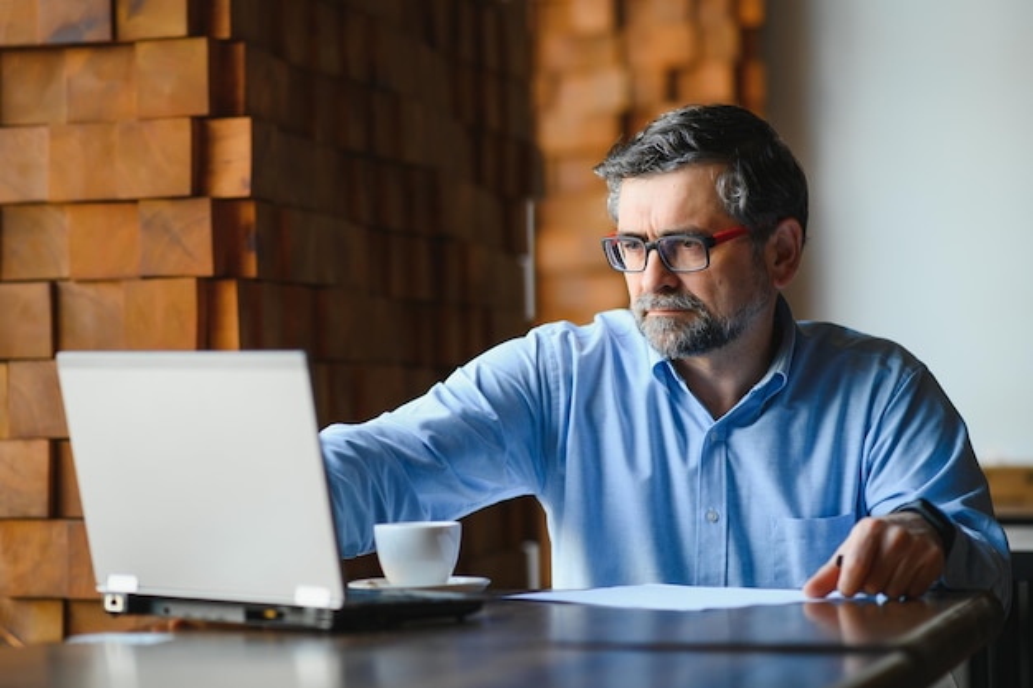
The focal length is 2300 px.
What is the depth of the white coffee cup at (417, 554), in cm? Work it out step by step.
Opposite edges: (375, 546), (460, 546)
Physical size: about 8.6 cm
Size in pixels = 460 - 375 = 85 px
Distance from the camera = focal length * physical size / size in pixels = 2300 * 8.6 / 85 = 232.7 cm
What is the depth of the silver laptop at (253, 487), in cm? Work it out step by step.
Opposite edges: (103, 602), (483, 602)
Physical size: about 33.5 cm
Size in pixels = 483 - 103 = 380 px
Distance from the camera = focal length * physical size / size in pixels = 2300 * 33.5 / 380 = 202.8 cm
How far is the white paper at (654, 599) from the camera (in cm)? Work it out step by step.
Opposite edges: (529, 592), (798, 603)
Physical size: about 26.6 cm
Size in pixels = sqrt((798 - 529)^2 + (603 - 592)^2) = 269 px
Distance from the camera = focal length * physical size / size in pixels = 2300 * 26.6 / 269 = 227.4 cm
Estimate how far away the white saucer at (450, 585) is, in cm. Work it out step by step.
Opposite edges: (348, 584), (490, 584)
Physical size: about 14.4 cm
Size in pixels = 490 - 348 = 142 px
Distance from the camera = focal length * physical size / size in pixels = 2300 * 14.4 / 142 = 233.2 cm
